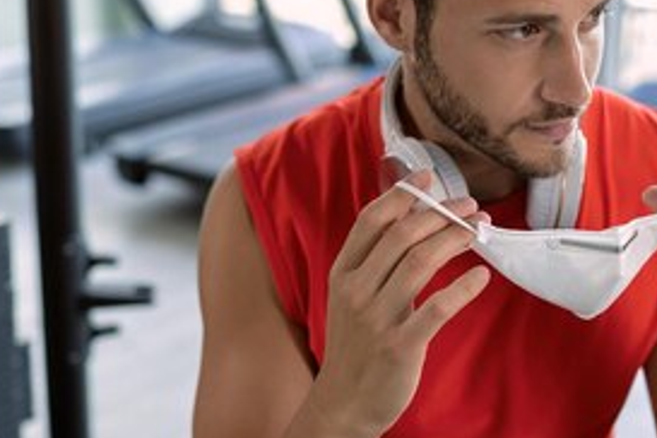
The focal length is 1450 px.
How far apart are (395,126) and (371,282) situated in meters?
0.28

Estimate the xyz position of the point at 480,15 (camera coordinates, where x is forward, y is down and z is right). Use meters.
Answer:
(1.23, -0.17, 0.13)

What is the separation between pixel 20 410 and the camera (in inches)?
88.8

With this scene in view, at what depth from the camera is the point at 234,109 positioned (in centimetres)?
500

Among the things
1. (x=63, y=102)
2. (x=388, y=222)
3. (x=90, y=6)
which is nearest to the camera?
(x=388, y=222)

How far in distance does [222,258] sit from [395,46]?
0.26 metres

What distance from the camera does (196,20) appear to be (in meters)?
6.01

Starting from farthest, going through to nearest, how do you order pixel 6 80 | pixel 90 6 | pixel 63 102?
1. pixel 90 6
2. pixel 6 80
3. pixel 63 102

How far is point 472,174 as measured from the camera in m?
1.39

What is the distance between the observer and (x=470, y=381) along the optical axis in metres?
1.37

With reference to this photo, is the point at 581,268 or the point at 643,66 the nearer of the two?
the point at 581,268

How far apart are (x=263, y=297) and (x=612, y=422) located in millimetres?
376

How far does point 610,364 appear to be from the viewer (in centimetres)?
141

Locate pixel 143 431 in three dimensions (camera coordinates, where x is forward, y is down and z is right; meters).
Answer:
(3.12, 0.46, -0.40)

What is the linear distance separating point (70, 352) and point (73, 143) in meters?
0.32

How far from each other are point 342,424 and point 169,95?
4059 mm

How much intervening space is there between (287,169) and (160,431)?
71.9 inches

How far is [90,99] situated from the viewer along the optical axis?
5089mm

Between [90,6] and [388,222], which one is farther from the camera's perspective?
[90,6]

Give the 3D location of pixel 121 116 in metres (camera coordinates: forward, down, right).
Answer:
(5.02, -0.35, -0.71)

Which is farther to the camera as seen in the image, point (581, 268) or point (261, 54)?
point (261, 54)

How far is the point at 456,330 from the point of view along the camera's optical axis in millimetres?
1361

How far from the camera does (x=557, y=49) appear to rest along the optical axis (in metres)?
1.23
